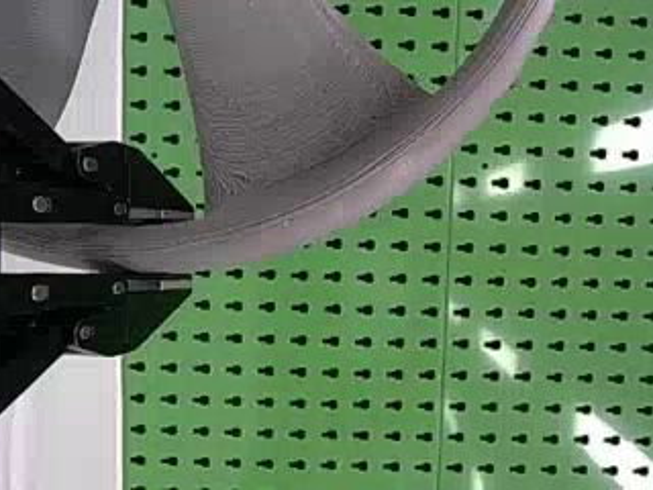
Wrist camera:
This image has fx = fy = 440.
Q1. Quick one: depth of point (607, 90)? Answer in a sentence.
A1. From the viewpoint of this photo, point (607, 90) is 24.8 in away.

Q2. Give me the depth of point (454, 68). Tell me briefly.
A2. From the lens, point (454, 68) is about 25.3 in away.

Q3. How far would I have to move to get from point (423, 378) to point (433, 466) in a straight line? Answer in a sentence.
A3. Measured point to point, point (423, 378) and point (433, 466) are 5.6 in apart.

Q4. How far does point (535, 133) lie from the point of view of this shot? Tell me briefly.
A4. The image puts point (535, 133) at a depth of 25.1 in.

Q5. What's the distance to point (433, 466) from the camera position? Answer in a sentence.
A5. From the viewpoint of this photo, point (433, 466) is 26.4 in away.

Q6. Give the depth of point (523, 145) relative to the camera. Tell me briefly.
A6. Measured from the camera, point (523, 145) is 25.2 in away.

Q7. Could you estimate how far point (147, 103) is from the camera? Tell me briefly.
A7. Point (147, 103) lies at roughly 27.0 in from the camera.

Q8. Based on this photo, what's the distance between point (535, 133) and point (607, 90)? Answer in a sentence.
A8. The real-world distance between point (535, 133) and point (607, 90) is approximately 5.1 in.

